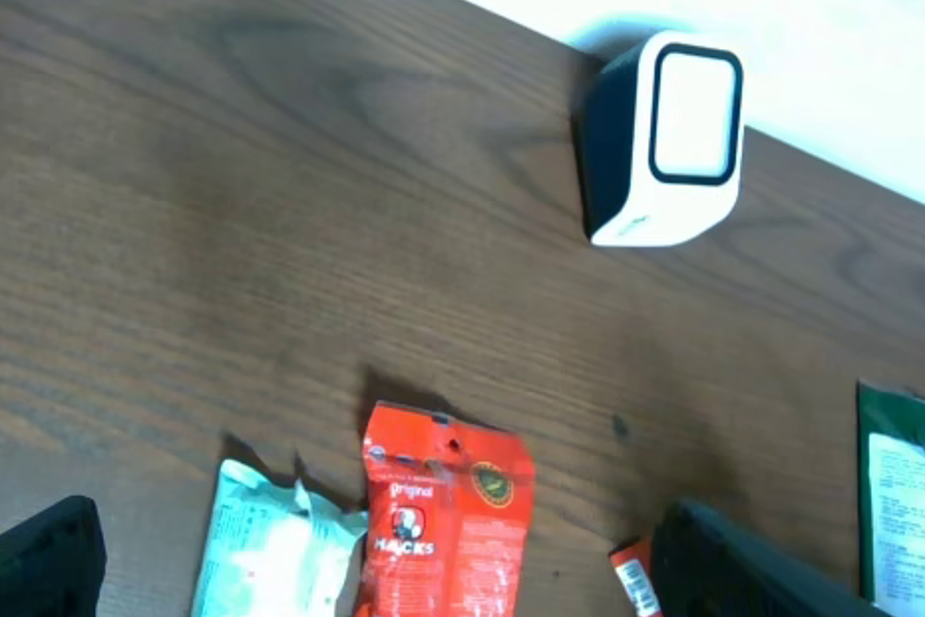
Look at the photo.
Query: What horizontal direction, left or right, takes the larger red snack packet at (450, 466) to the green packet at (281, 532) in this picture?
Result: left
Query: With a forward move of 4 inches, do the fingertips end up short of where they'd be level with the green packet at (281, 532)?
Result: Yes.
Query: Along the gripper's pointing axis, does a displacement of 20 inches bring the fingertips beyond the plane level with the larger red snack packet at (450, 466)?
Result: Yes.
